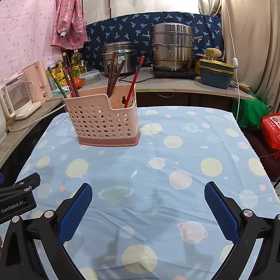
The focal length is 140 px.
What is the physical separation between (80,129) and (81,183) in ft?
0.512

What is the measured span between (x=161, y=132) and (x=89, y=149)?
0.693 ft

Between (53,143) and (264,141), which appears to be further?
(264,141)

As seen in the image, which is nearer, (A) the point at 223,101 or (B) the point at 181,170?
(B) the point at 181,170

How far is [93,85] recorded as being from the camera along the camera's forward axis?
0.832m

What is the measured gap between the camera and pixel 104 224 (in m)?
0.206

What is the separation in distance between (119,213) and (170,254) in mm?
114

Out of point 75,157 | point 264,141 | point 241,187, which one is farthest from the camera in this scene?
point 264,141

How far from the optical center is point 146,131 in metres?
0.411

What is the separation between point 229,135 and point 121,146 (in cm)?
32.1

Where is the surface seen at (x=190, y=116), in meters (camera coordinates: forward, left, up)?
(0.464, -0.176, 0.086)

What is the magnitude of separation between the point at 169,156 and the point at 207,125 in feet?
0.643

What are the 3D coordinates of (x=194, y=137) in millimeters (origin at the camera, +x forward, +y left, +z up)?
(368, -150, 8)

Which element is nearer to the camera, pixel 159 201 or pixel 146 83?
pixel 159 201

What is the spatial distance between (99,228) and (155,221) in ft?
0.318

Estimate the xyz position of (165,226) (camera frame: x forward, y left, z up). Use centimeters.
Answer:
(19.4, -4.1, -14.2)

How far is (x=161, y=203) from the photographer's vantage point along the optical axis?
0.230 metres

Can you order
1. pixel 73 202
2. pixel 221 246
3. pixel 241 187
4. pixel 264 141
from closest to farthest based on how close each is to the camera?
1. pixel 73 202
2. pixel 221 246
3. pixel 241 187
4. pixel 264 141

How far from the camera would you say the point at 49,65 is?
2.891ft

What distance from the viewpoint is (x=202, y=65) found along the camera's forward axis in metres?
0.637

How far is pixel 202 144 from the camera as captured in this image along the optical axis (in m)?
0.342

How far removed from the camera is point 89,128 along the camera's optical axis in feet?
1.154

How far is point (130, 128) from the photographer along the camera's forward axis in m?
0.341
